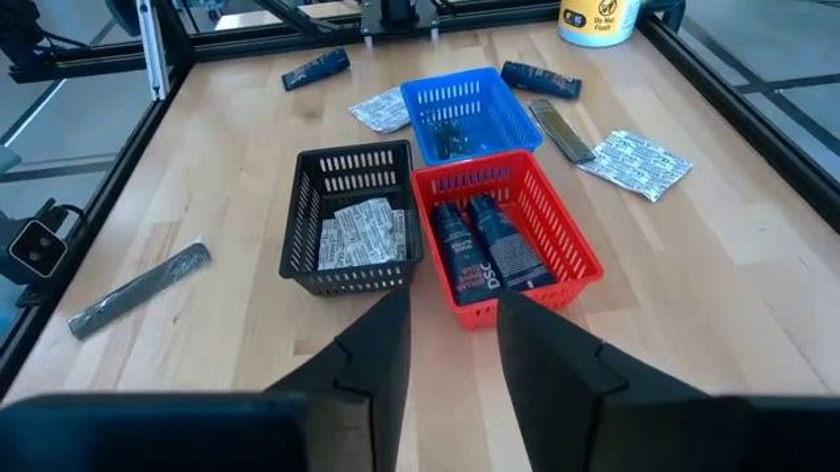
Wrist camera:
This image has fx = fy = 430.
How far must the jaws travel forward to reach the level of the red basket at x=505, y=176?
304 millimetres

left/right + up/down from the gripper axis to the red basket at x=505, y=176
Right 72 millimetres / down 36 millimetres

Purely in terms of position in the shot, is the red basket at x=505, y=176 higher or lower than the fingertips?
Higher

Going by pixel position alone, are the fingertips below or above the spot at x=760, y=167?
Below

